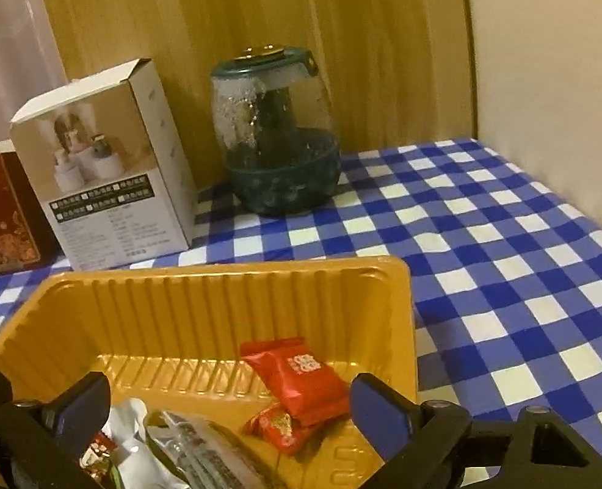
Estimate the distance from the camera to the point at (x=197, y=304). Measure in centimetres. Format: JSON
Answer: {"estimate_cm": 30.2}
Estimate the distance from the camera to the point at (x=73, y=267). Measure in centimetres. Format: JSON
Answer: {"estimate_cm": 44.7}
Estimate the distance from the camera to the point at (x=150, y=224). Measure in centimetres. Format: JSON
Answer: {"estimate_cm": 43.3}
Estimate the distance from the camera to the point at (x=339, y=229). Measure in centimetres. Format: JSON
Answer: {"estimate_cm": 44.3}
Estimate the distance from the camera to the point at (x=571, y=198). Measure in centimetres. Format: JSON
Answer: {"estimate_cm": 42.5}
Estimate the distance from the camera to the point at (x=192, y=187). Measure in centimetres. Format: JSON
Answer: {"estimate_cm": 53.0}
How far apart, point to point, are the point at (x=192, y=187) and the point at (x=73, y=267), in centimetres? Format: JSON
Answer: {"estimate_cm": 16.9}
